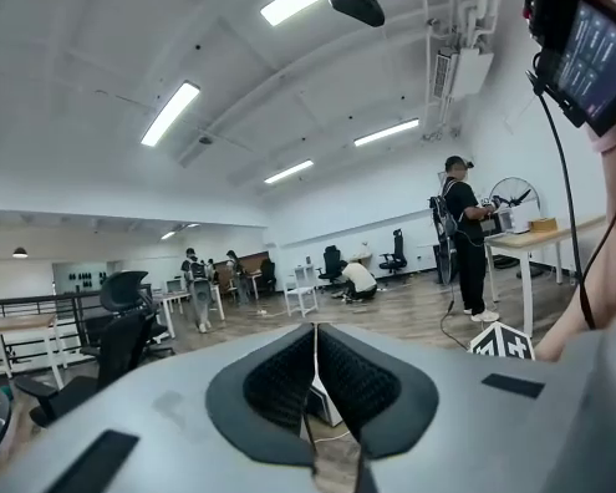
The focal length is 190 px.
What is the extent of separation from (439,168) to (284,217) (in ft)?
13.744

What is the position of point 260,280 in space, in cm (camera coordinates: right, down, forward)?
(-143.4, 104.9, 562.0)

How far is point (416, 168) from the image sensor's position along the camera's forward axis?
12.257 feet

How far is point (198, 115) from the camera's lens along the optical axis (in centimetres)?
235.3

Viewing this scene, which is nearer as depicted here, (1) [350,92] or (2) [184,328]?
(1) [350,92]

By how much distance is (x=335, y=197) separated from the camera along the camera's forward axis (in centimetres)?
463.8

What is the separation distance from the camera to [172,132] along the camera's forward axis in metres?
2.503

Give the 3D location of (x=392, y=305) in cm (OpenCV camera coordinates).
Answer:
(123.0, 88.0, 257.4)

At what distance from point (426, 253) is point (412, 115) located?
2983 millimetres

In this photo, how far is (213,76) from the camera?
179.4 centimetres

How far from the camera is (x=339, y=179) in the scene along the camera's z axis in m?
4.551

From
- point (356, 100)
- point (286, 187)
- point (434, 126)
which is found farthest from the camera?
point (286, 187)

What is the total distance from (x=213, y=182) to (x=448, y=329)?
4.923m

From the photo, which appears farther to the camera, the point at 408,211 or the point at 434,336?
the point at 408,211

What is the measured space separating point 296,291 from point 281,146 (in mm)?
2877

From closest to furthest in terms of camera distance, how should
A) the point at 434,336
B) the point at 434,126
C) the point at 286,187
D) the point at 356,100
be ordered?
1. the point at 434,336
2. the point at 356,100
3. the point at 434,126
4. the point at 286,187

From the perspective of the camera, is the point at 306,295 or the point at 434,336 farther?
the point at 306,295

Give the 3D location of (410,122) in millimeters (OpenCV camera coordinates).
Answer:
(1680, -2021, 2486)

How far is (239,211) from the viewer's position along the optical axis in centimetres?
462.8

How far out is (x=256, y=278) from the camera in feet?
18.565

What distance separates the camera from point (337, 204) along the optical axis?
4631 mm

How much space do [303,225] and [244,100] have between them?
3.381 meters

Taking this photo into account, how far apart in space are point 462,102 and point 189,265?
5818 mm
